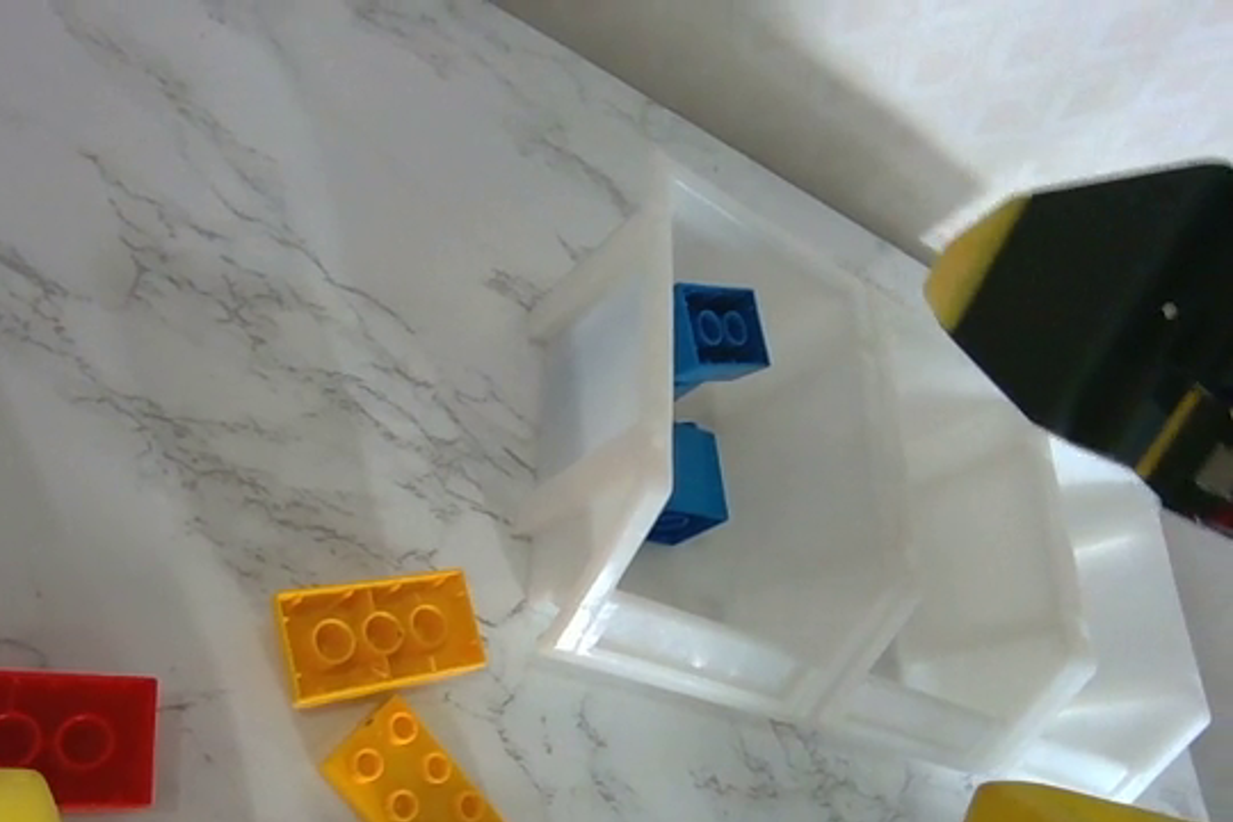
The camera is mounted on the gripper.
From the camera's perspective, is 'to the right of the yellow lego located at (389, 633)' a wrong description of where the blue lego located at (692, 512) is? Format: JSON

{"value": "no"}

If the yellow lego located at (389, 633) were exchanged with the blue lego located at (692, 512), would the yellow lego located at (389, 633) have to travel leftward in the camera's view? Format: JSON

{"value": "no"}

